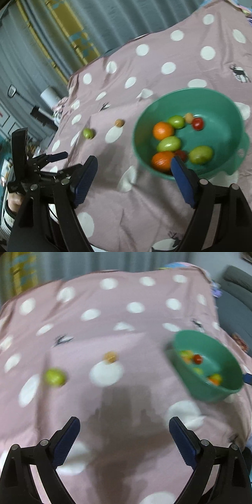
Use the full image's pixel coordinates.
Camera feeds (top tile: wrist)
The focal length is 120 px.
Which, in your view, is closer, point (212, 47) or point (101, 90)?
point (212, 47)

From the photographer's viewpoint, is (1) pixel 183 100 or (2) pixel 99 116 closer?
(1) pixel 183 100

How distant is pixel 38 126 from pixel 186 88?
2440 mm

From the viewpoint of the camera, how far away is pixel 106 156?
1.090 ft

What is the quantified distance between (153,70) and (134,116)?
29.8 cm

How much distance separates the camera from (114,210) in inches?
7.77

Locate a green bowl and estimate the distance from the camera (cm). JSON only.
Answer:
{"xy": [221, 101], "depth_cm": 17.4}

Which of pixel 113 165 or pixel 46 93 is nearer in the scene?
pixel 113 165

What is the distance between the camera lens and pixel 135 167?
0.734ft

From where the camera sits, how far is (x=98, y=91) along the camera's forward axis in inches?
27.91

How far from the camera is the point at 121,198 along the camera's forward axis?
0.19 m

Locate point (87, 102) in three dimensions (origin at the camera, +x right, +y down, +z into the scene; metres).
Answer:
(-0.240, -0.144, 0.706)

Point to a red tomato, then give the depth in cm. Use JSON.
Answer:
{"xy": [197, 123], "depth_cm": 22.5}

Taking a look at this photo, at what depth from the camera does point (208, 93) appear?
20.1 centimetres

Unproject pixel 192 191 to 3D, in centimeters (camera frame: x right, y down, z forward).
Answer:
(4.2, 4.3, 6.0)

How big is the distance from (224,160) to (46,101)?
5.030 feet

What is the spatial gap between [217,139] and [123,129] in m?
0.27

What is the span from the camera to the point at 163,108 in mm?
271

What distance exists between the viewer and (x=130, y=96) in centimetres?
49.6
